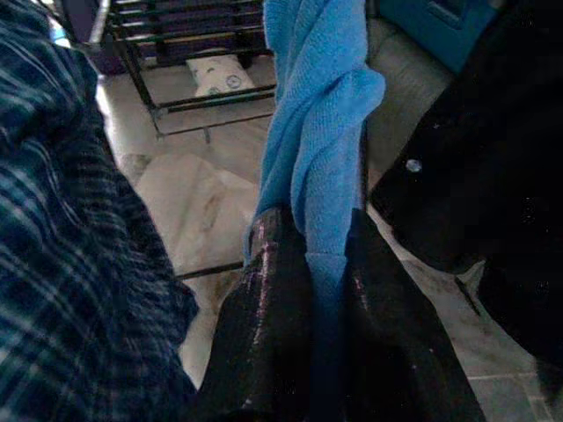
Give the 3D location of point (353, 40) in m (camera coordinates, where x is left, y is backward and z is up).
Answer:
(-0.015, -0.076, 0.036)

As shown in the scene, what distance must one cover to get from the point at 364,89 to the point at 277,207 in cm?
3.2

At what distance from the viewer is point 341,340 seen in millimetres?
66

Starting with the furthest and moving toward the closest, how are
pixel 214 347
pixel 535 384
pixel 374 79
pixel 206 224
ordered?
pixel 206 224 > pixel 535 384 > pixel 374 79 > pixel 214 347

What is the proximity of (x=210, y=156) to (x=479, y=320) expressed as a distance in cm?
88.5

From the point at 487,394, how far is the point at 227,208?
2.464 feet

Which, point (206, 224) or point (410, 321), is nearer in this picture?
point (410, 321)

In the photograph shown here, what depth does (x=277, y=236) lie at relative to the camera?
71 mm

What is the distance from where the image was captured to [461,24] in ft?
2.154

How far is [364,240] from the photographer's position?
0.230 feet

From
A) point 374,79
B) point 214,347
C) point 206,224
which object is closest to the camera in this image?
point 214,347

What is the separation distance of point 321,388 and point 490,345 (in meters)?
0.892

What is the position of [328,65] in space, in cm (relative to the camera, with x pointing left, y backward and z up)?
(-0.9, -7.5, 3.0)

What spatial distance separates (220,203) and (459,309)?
67.9 cm

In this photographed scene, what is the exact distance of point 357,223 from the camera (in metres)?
0.074

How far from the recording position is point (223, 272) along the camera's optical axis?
876 millimetres

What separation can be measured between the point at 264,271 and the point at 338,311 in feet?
0.052

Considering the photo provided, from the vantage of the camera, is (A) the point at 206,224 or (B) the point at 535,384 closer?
(B) the point at 535,384

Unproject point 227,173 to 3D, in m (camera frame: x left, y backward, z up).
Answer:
(0.178, -1.116, 0.111)

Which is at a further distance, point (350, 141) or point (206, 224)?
point (206, 224)

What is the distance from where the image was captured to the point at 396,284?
0.063m

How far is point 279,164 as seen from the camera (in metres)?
0.083

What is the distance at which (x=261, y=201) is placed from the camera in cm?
9.1
